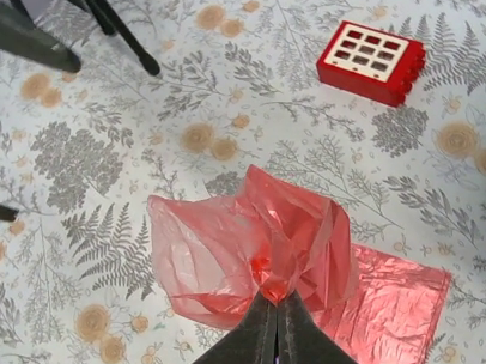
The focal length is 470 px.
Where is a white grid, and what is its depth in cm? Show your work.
Pixel: (366, 52)
Edges: (335, 43), (398, 61)
Size in pixels = √((398 − 335)² + (61 − 43)²) = 66 px
True size ≈ 7.3 cm
Distance = focal length × true size ÷ size in pixels = 470 × 7.3 ÷ 66 = 52.0 cm
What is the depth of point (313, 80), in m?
0.542
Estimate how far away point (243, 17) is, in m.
0.600
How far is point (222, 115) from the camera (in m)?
0.556
